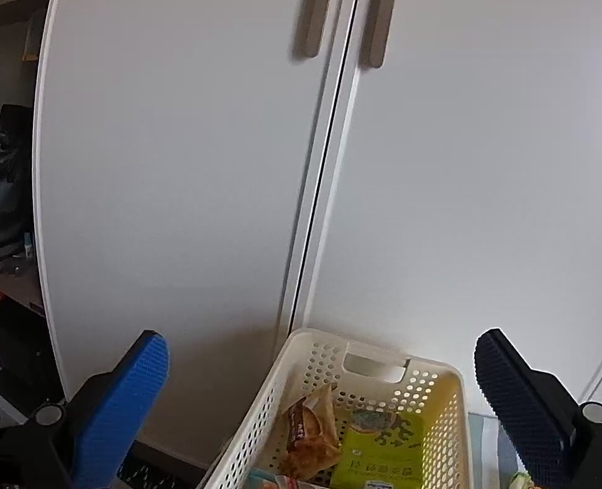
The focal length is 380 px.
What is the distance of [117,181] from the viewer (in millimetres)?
438

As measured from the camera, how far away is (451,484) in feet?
0.831

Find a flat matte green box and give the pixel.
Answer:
(381, 453)

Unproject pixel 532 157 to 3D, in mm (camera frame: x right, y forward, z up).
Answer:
(229, 324, 85)

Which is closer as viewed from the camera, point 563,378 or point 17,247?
point 563,378

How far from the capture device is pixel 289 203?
39.7 centimetres

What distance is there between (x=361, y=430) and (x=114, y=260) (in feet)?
1.232

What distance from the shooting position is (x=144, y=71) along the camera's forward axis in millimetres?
382

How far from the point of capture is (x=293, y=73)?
350 millimetres

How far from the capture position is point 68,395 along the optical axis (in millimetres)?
639

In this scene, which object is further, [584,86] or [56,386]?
[56,386]

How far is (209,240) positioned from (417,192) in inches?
9.24

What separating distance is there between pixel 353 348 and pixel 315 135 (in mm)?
222

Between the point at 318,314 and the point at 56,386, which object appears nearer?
the point at 318,314

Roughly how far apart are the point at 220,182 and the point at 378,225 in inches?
6.84

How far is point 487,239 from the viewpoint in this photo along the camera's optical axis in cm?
36.3

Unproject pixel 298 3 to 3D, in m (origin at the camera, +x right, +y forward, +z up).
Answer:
(-0.005, 0.324, 0.236)

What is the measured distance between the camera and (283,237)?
41.1 cm

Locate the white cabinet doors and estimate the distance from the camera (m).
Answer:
[509,130], 0.322 m

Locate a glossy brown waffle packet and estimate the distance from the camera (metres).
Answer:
(310,431), 0.329 metres
